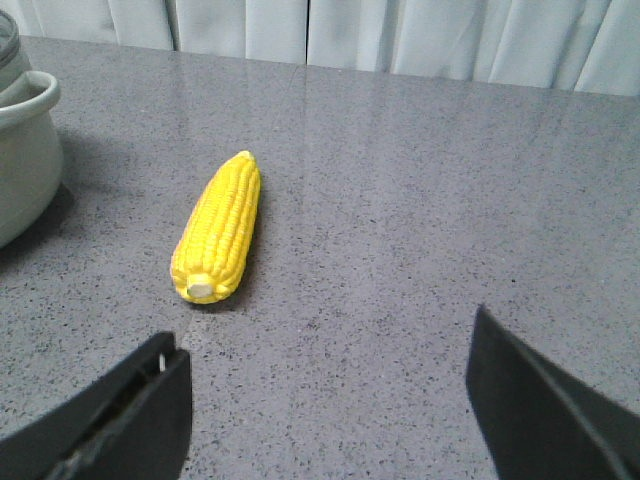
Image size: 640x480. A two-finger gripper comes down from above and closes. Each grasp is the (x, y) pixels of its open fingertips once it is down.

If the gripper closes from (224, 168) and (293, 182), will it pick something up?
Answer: No

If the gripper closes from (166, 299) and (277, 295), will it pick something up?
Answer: No

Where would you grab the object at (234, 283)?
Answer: [[184, 212], [275, 235]]

